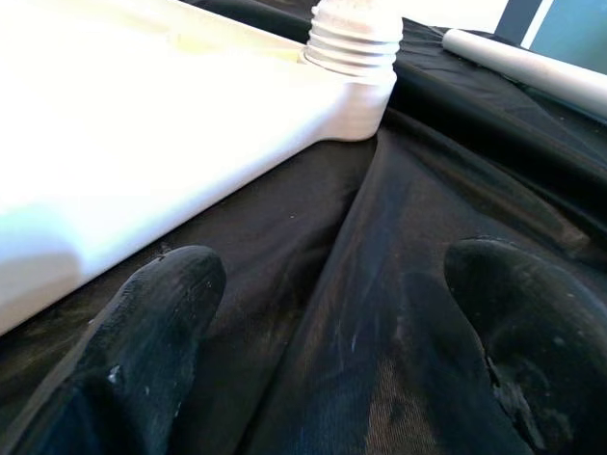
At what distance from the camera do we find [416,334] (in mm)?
115

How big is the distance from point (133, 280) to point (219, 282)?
0.93 inches

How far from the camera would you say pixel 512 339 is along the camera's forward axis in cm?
7.5

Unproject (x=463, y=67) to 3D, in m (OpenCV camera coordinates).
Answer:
(0.169, -0.168, 0.402)

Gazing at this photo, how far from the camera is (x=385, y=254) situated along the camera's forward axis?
0.470ft

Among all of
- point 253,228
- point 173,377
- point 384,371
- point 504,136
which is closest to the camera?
point 173,377

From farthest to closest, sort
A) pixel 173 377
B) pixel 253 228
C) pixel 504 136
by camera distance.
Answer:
pixel 504 136 → pixel 253 228 → pixel 173 377

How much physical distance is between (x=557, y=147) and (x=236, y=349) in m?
0.188

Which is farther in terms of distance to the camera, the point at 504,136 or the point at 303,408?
the point at 504,136

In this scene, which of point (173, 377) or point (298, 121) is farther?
point (298, 121)

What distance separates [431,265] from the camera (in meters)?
0.142

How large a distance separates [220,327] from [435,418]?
0.061 meters

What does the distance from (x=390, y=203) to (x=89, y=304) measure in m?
0.123

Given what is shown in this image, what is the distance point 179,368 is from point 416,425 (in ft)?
0.192

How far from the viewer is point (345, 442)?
8.8 cm

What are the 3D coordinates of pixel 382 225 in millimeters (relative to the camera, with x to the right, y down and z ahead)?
(32, -1, 158)

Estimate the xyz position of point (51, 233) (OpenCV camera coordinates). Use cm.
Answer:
(-6.1, 0.2, 9.3)

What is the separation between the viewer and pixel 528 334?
7.1cm

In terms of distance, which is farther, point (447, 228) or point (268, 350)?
point (447, 228)

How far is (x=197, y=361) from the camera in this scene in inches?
3.98

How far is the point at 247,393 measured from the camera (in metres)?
0.095

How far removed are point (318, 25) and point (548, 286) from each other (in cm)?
17.5

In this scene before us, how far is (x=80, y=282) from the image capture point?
106 mm
